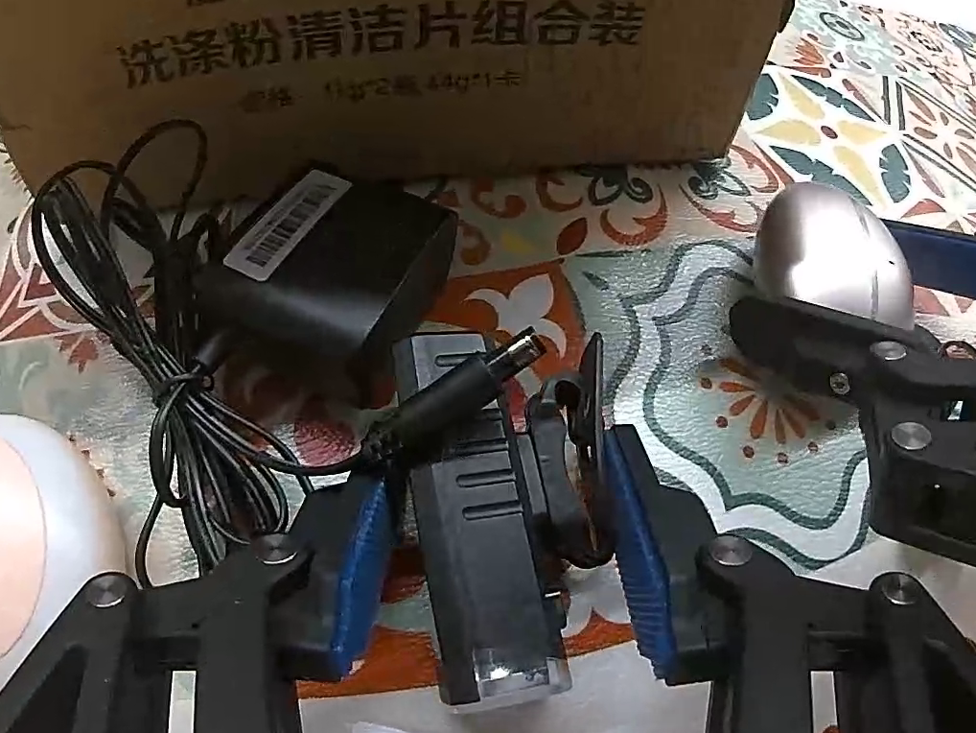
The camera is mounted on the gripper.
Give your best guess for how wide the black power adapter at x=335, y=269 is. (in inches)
1.7
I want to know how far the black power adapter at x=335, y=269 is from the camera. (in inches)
4.7
